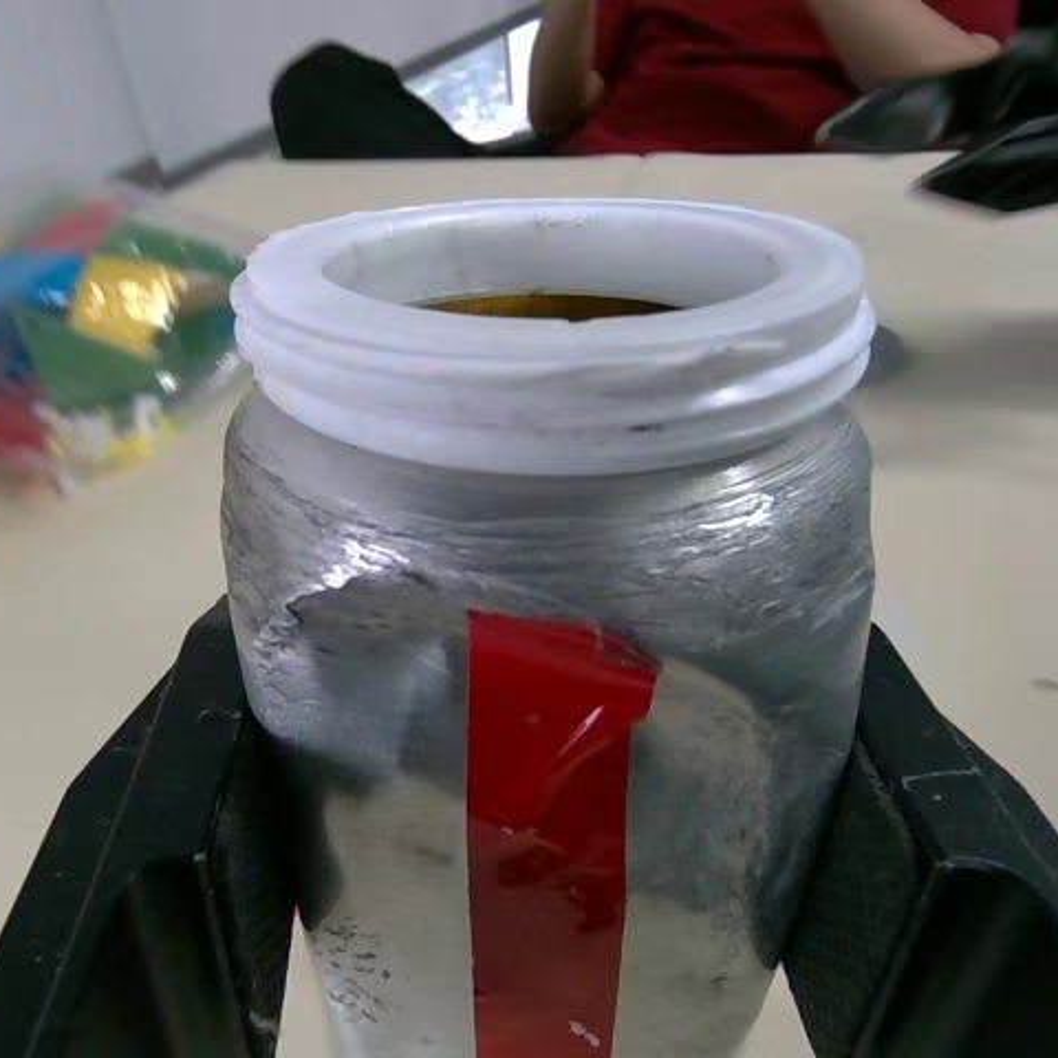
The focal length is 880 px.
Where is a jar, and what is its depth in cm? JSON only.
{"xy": [552, 560], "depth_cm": 5.4}
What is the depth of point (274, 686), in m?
0.064
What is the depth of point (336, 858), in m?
0.067
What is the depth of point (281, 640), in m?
0.062
